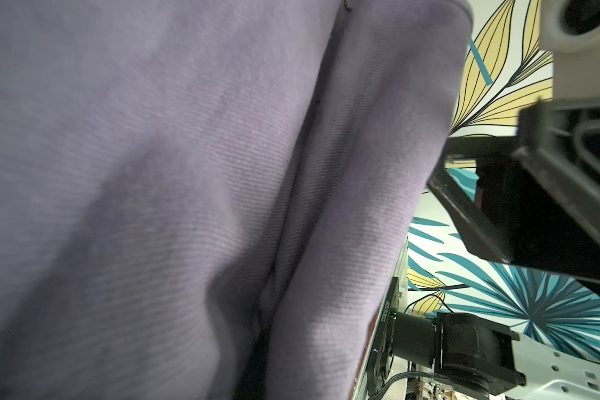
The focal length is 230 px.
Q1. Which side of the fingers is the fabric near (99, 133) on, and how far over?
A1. 3.7 centimeters left.

